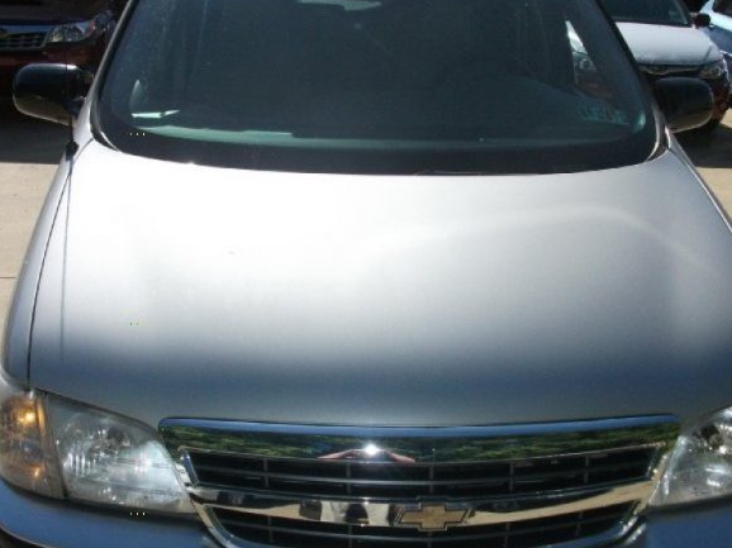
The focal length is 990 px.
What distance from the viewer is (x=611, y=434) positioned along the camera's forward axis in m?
1.95

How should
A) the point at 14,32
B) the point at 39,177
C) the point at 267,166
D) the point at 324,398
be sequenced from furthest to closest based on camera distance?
the point at 14,32 → the point at 39,177 → the point at 267,166 → the point at 324,398

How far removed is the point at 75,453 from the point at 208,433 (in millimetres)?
310

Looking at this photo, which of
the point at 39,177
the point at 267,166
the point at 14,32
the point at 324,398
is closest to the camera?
the point at 324,398

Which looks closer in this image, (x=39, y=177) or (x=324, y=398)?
(x=324, y=398)

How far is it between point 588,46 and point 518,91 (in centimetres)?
44

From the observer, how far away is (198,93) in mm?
2992

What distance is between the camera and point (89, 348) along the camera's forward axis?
6.70 ft

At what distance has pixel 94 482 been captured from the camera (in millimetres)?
2024

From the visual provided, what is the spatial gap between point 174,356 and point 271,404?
9.2 inches

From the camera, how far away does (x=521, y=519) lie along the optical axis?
197 cm

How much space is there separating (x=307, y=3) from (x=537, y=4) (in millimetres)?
804

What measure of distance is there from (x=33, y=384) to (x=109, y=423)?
190mm

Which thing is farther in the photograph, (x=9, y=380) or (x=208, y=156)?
(x=208, y=156)

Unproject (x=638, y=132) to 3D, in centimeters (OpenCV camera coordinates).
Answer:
(81, -42, 294)

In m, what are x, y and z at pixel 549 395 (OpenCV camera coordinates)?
(0.36, 0.24, 1.94)

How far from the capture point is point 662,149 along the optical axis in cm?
292

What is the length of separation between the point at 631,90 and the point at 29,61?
7.03 metres

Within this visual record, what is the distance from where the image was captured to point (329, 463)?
6.24 ft

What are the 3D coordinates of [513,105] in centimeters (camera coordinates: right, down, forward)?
(45, -51, 301)

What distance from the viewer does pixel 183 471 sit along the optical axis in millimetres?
1956

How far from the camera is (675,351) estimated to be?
2.06m
